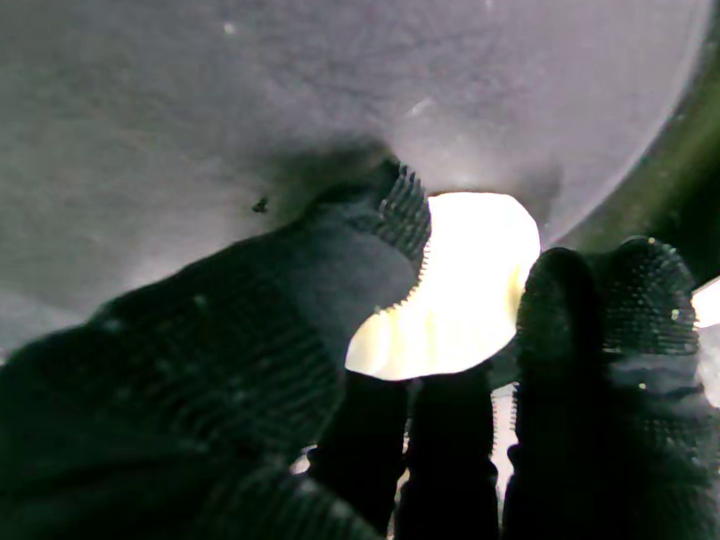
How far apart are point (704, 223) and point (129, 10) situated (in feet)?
0.429

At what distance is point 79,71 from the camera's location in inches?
2.79

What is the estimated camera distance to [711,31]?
3.29 inches

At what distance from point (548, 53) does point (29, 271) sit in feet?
0.366

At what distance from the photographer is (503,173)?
0.367 ft

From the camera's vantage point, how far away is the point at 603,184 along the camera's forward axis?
12.5 centimetres

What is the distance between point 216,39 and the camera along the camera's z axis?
0.231 feet

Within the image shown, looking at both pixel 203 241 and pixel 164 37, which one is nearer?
pixel 164 37

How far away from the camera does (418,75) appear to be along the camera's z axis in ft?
0.270

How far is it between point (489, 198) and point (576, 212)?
3.3 cm

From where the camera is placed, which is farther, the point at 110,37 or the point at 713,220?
the point at 713,220

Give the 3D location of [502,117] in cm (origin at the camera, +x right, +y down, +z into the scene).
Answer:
(2.8, -3.0, 9.5)

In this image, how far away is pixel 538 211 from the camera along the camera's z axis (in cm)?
13.0

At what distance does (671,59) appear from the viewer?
0.088 meters

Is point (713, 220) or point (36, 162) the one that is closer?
point (36, 162)

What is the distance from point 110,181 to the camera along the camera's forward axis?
0.090m

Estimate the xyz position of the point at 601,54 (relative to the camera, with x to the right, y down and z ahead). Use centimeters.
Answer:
(4.4, -3.9, 8.5)

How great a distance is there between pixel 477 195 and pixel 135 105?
0.076m

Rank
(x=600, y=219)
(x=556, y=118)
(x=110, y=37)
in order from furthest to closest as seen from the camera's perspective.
(x=600, y=219)
(x=556, y=118)
(x=110, y=37)

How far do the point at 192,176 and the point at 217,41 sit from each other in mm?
29

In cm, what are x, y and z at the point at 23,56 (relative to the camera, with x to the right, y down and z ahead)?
(-4.4, -2.8, 6.8)

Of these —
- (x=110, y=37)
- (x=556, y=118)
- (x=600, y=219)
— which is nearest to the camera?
(x=110, y=37)
